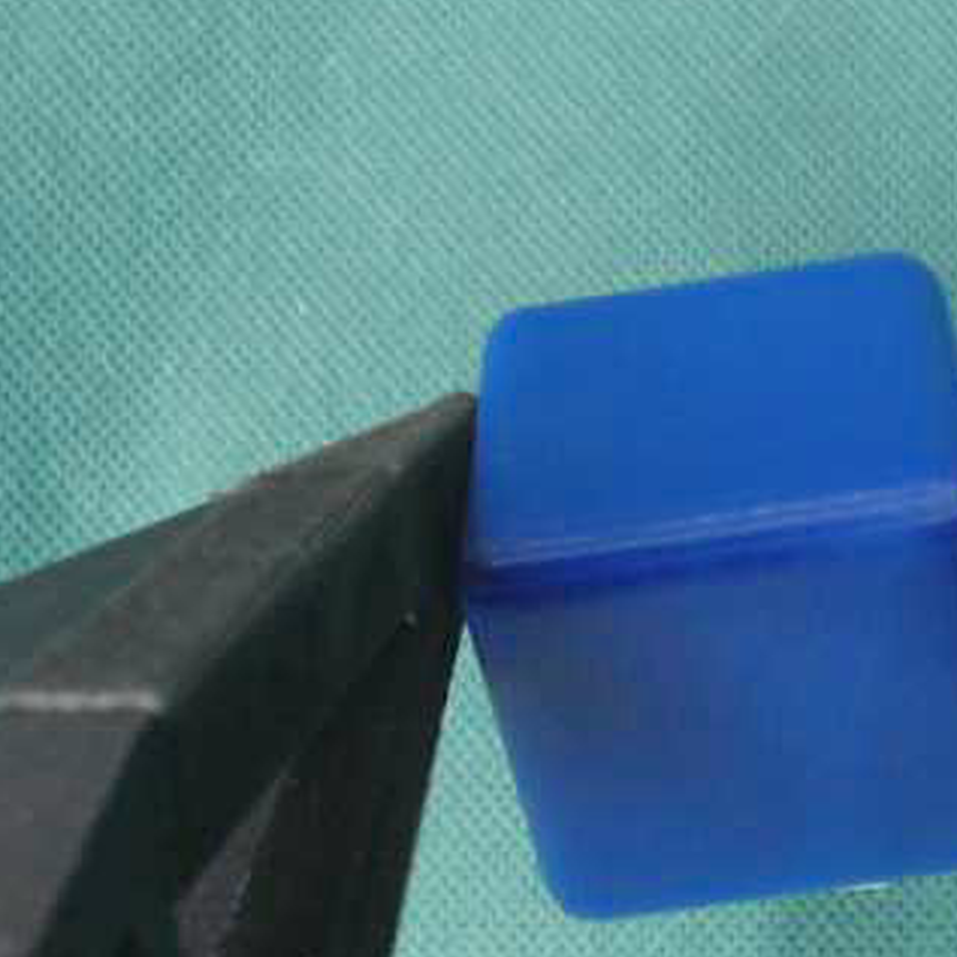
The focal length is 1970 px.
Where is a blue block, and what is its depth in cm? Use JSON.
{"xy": [741, 629], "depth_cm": 14.0}
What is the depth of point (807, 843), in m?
0.149
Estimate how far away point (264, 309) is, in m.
0.209
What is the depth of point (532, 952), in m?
0.193
